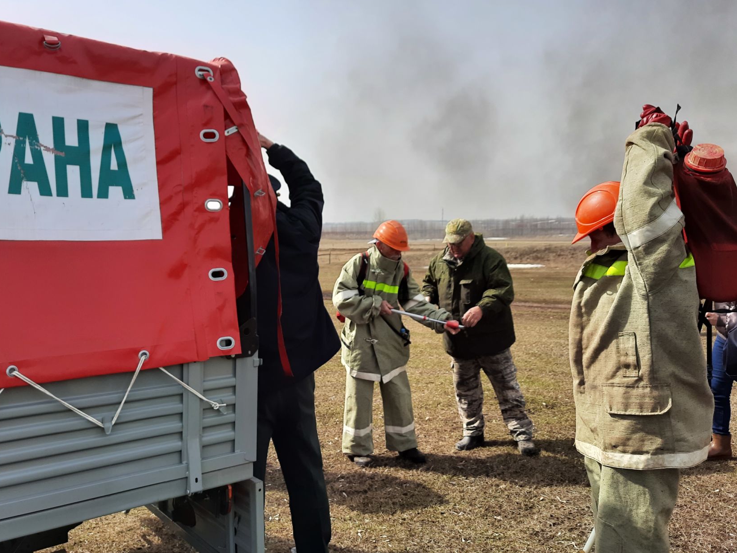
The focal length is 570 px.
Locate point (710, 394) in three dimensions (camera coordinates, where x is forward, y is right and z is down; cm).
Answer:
(248, 147, 51)

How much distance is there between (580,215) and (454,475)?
281cm

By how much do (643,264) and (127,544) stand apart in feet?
11.4

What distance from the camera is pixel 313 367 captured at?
3.02m

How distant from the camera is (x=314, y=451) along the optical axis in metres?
3.12

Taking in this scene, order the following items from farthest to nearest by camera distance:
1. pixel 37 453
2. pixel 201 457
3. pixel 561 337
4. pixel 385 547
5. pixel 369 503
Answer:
pixel 561 337 > pixel 369 503 > pixel 385 547 > pixel 201 457 > pixel 37 453

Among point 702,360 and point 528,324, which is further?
point 528,324

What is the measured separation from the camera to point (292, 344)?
9.60 feet

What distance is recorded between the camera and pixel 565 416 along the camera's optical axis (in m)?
6.12

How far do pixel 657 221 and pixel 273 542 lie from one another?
2.98 m

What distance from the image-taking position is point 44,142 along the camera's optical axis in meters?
1.92

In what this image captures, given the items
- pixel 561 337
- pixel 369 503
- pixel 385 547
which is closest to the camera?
pixel 385 547

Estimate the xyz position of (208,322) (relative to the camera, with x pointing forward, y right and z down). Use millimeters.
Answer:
(2222, -630, 181)

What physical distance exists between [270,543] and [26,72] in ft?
10.0

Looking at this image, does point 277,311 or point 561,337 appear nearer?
point 277,311

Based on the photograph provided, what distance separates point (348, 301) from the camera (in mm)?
4949

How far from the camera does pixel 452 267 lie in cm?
549

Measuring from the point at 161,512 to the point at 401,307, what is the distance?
296 centimetres

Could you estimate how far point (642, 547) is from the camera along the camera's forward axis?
2.39 m

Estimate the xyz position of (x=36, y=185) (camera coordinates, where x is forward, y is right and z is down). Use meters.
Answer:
(1.89, -1.13, -0.31)

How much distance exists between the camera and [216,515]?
2598mm

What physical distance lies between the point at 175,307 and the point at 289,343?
2.77 ft

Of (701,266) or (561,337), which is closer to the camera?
(701,266)
